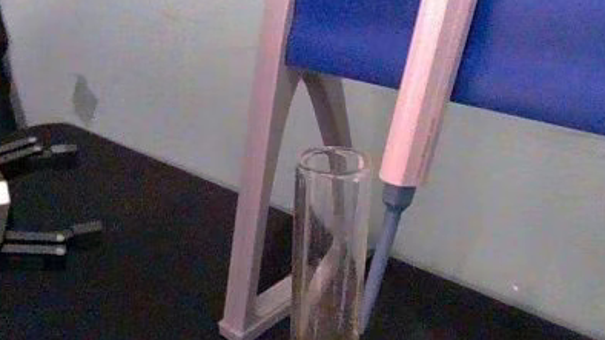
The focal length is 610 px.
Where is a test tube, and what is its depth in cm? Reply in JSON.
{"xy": [332, 174], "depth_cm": 11.8}
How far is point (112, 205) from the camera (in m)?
0.66
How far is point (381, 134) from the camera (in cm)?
52.7
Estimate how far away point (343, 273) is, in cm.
12.6
